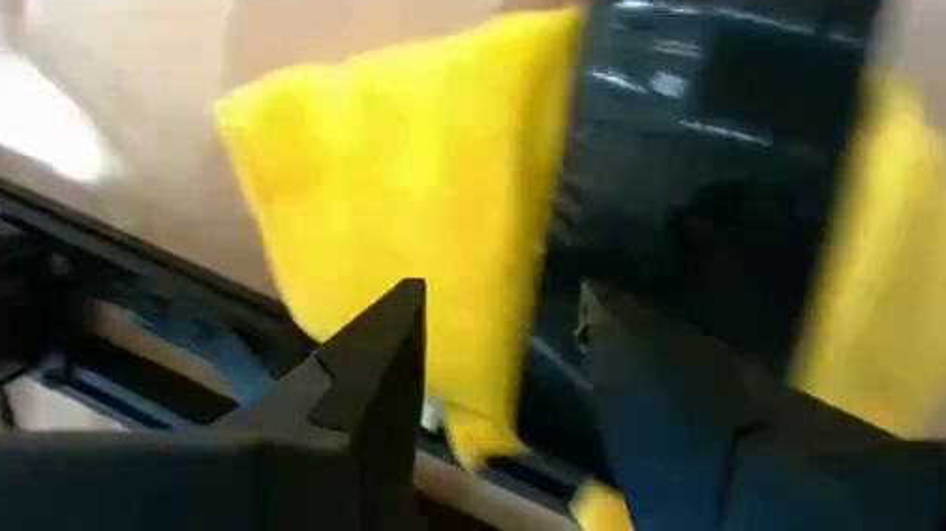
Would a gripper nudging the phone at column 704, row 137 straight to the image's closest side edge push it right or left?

right

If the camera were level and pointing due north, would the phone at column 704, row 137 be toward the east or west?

east

